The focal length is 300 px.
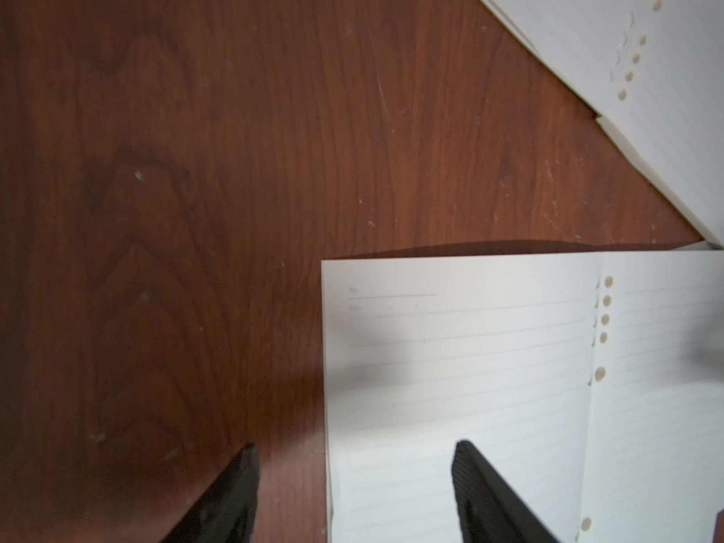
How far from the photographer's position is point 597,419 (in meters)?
0.168

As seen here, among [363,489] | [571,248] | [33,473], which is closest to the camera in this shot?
[33,473]

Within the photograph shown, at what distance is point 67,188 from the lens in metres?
0.084

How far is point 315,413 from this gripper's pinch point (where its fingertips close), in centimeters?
2.6

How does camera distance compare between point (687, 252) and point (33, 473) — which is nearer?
point (33, 473)

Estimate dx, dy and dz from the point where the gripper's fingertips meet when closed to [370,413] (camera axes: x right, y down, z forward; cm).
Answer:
(0.3, 0.2, 2.7)

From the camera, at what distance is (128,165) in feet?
0.289

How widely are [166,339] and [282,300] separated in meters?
0.037

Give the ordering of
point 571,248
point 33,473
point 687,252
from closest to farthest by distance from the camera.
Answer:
point 33,473 → point 571,248 → point 687,252

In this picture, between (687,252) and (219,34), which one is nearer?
(219,34)

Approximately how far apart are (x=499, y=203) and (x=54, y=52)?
154mm

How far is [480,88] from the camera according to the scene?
0.125 m

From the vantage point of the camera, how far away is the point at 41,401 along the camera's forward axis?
8.6 centimetres

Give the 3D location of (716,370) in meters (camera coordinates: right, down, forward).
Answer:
(0.242, 0.063, 0.206)

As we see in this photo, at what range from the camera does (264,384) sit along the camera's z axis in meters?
0.107

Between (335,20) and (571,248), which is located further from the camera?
(571,248)

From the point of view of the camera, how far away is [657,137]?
0.160 meters

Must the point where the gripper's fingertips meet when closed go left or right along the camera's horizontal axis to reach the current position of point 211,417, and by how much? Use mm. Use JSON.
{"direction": "left", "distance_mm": 51}

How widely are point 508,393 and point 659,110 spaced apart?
0.523 feet

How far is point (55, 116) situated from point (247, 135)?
4.8 cm

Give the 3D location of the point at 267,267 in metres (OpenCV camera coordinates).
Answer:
(-0.032, -0.001, 0.103)

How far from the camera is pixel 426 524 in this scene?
13.6 cm

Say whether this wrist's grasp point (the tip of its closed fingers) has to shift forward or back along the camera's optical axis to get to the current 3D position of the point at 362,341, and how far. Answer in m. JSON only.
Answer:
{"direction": "forward", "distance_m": 0.023}

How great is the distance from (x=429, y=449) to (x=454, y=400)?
0.023 meters

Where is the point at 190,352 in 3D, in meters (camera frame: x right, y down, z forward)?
(-0.055, 0.025, 0.098)

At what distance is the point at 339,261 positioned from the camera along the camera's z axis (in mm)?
111

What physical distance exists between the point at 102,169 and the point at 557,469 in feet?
0.758
